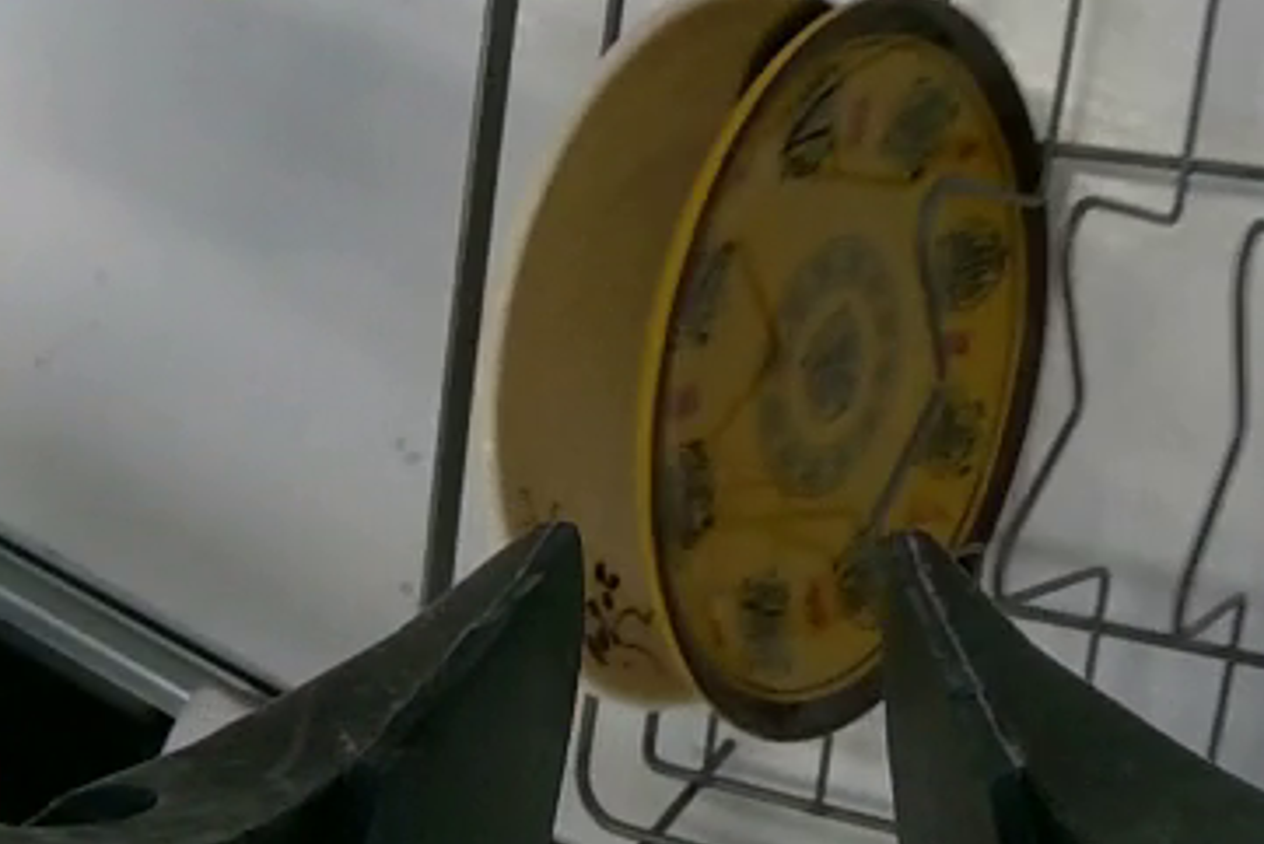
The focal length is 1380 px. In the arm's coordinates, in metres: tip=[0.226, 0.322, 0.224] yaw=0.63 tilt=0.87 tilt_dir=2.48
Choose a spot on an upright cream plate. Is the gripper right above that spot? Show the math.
Upright cream plate: pixel (582, 379)
Where the gripper would land: (1001, 433)
Error right in the image: about -0.049 m
Error up in the image: about 0.016 m
Image right, in the arm's axes = (cos(yaw), sin(yaw)) = (cos(0.63), sin(0.63)) = (0.808, 0.589)
Image up, in the arm's axes = (-sin(yaw), cos(yaw)) = (-0.589, 0.808)
Move = error right * image right + error up * image up = -0.049 * (0.808, 0.589) + 0.016 * (-0.589, 0.808) = (-0.049, -0.016) m
Goal = tip + move = (0.226, 0.322) + (-0.049, -0.016) = (0.177, 0.306) m
Distance to move = sqrt((-0.049)^2 + (-0.016)^2) = 0.052 m
Lined up (within 0.02 m)? 0.052 >= 0.02, so no
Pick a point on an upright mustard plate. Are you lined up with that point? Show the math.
Upright mustard plate: pixel (845, 397)
Where the gripper would land: (1001, 433)
Error right in the image: about -0.022 m
Error up in the image: about 0.010 m
Image right, in the arm's axes = (cos(yaw), sin(yaw)) = (cos(0.63), sin(0.63)) = (0.808, 0.589)
Image up, in the arm's axes = (-sin(yaw), cos(yaw)) = (-0.589, 0.808)
Move = error right * image right + error up * image up = -0.022 * (0.808, 0.589) + 0.010 * (-0.589, 0.808) = (-0.024, -0.005) m
Goal = tip + move = (0.226, 0.322) + (-0.024, -0.005) = (0.202, 0.317) m
Distance to move = sqrt((-0.024)^2 + (-0.005)^2) = 0.025 m
Lined up (within 0.02 m)? 0.025 >= 0.02, so no
